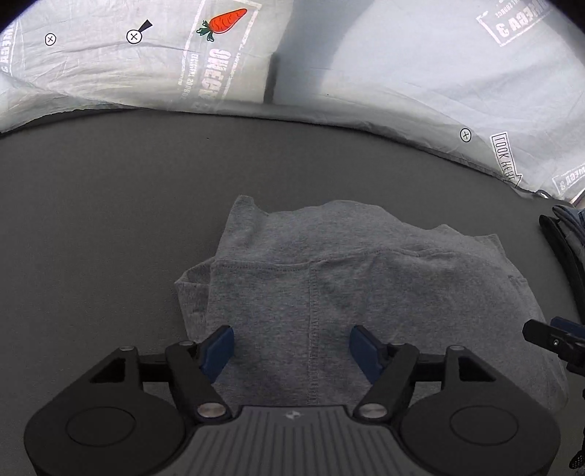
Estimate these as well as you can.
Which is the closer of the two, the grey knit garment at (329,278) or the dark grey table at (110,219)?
The grey knit garment.

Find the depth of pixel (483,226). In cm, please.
32.9 cm.

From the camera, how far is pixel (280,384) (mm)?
156 mm.

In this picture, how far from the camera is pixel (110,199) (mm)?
241 mm.

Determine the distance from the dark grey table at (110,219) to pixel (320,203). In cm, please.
21.9 cm.

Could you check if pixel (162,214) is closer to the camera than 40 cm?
Yes.

